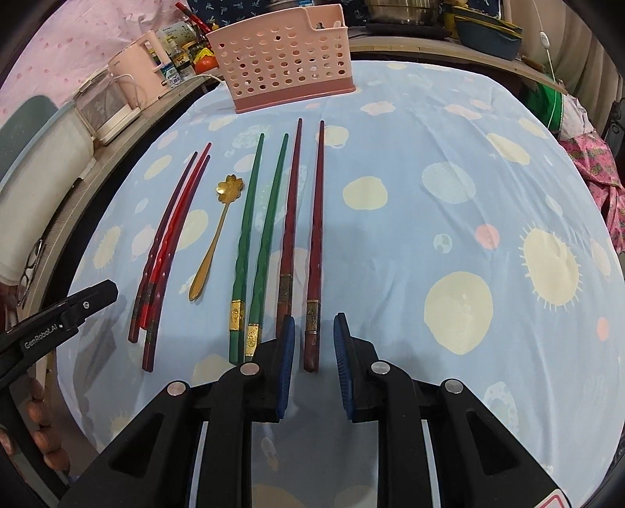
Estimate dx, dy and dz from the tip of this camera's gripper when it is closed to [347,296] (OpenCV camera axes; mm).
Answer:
(18, -17, 8)

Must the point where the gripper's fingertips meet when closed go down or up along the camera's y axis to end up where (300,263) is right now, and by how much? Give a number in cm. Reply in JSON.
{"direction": "up", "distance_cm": 3.6}

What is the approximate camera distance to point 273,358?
0.283 feet

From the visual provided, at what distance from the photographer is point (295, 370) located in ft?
0.40

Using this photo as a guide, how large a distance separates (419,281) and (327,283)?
0.06 metres

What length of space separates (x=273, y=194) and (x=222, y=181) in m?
0.07

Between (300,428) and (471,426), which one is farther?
(300,428)

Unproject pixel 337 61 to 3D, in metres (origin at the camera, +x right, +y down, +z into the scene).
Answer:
(0.032, -0.274, 0.246)

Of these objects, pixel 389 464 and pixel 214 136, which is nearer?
pixel 389 464

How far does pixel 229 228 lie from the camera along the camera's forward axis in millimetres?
185

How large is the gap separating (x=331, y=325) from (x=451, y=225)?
104mm

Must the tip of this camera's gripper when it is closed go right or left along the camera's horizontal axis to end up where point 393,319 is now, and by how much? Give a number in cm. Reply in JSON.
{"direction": "right", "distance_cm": 4.2}

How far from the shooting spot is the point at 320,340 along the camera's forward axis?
0.13 m

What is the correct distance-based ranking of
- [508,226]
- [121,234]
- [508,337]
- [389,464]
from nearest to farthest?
[389,464], [508,337], [508,226], [121,234]

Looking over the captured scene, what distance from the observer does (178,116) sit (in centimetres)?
43.4

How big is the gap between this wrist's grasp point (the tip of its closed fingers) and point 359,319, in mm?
24

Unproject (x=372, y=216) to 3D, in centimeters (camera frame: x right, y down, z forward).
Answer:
(4.0, -3.2, 16.1)

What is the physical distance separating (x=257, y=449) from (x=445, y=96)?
16.59 inches

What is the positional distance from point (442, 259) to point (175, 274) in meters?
0.20

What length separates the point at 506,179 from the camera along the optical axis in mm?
153

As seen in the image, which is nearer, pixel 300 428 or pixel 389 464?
pixel 389 464

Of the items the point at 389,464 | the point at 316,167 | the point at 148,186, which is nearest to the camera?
the point at 389,464

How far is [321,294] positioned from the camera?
14.1 centimetres

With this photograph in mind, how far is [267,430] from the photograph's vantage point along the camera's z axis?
0.349 ft

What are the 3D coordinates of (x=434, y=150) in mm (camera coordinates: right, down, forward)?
(109, -102, 183)

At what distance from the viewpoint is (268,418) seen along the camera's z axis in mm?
65

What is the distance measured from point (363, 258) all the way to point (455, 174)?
0.368 feet
